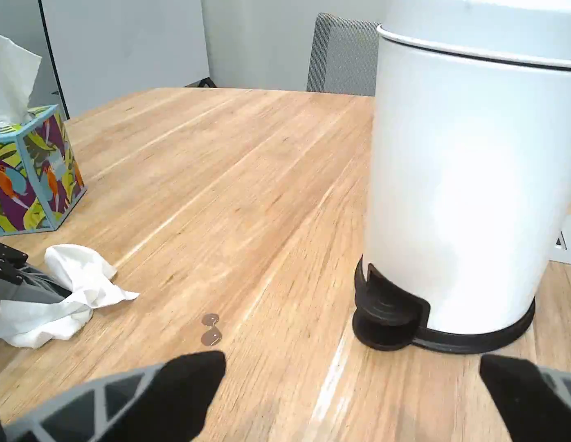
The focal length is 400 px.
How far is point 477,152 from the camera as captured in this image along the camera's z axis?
22.8 cm

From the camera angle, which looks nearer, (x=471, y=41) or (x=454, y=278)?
(x=471, y=41)

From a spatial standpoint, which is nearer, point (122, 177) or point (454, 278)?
point (454, 278)

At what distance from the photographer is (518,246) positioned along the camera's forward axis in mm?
256

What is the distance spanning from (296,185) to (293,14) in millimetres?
2513

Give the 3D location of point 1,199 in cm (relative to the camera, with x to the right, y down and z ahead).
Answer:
(-35.1, -2.9, 48.9)

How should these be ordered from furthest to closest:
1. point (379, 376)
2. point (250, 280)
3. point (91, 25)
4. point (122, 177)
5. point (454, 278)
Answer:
point (91, 25) → point (122, 177) → point (250, 280) → point (379, 376) → point (454, 278)

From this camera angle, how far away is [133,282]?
42.3 centimetres

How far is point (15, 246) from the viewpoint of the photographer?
1.626 ft

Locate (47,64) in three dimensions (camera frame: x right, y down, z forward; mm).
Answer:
(-1163, -761, 1935)

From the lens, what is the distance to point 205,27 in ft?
9.858

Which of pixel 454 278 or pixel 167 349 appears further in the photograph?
pixel 167 349

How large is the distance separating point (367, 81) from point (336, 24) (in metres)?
0.174

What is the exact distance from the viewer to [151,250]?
0.469 meters

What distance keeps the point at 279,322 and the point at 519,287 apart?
0.208 meters

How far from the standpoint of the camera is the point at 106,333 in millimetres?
364

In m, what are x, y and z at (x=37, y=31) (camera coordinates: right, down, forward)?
(-1.211, -0.920, 1.891)

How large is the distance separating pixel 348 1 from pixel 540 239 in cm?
268.1

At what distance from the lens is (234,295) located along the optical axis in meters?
0.395

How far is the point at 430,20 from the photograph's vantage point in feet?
0.700

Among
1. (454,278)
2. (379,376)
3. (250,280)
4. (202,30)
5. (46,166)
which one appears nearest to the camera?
(454,278)

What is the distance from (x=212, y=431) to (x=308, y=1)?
2851 millimetres

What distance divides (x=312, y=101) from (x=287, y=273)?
0.646 m
